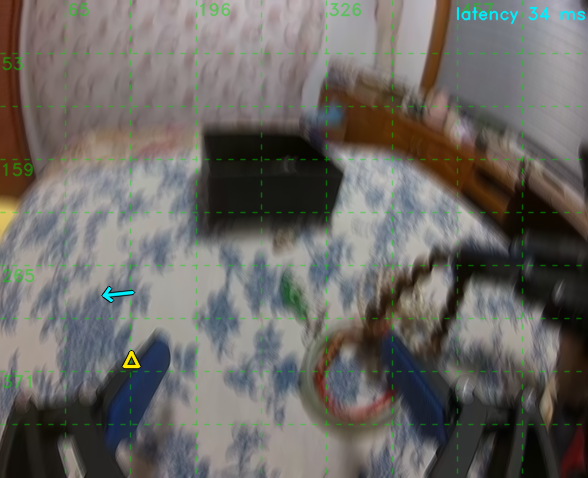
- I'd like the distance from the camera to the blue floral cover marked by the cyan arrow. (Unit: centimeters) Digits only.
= 15.6
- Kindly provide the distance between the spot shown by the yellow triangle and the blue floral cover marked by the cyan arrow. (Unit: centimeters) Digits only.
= 6.0
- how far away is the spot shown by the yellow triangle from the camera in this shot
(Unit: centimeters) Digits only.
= 12.7
